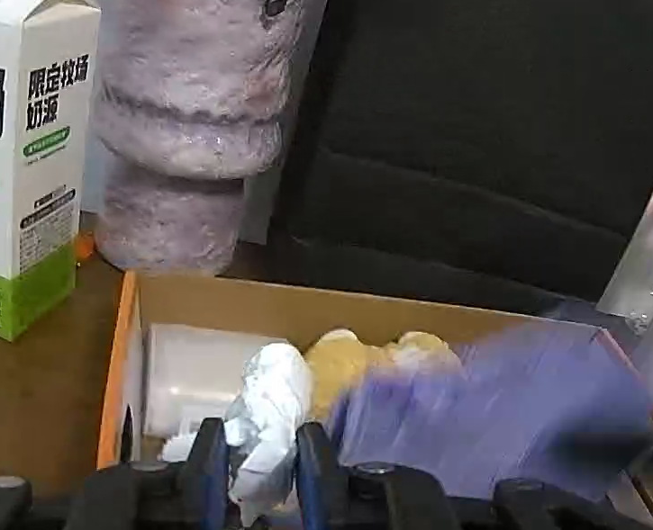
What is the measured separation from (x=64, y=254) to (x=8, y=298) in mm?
54

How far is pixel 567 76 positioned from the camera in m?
0.419

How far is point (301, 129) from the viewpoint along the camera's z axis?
0.468 m

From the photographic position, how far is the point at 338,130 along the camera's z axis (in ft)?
1.391

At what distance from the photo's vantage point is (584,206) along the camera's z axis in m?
0.463

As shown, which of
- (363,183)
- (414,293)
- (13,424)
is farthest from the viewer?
(414,293)

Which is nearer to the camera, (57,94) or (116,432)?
(116,432)

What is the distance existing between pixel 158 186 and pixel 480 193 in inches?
8.65

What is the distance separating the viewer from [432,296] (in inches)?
19.28

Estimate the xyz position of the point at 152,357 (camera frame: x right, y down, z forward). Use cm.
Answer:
(-9.3, 5.0, 35.3)

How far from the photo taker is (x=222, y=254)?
489 millimetres

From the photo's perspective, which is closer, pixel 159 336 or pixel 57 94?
pixel 57 94

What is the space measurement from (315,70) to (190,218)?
13.2 centimetres

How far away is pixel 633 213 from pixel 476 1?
0.195 meters

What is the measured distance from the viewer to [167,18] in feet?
1.214

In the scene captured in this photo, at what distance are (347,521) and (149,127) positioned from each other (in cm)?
35.0

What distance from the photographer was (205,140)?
16.08 inches

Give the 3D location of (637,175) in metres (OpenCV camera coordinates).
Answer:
(0.226, -0.064, 0.448)

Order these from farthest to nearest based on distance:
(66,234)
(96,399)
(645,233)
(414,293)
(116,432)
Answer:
(645,233)
(414,293)
(66,234)
(96,399)
(116,432)

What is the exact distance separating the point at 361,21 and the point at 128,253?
0.225m

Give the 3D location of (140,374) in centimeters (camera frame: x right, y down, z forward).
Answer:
(-9.9, 5.9, 34.9)

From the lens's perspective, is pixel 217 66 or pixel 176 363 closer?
pixel 176 363

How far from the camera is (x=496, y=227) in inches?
18.52
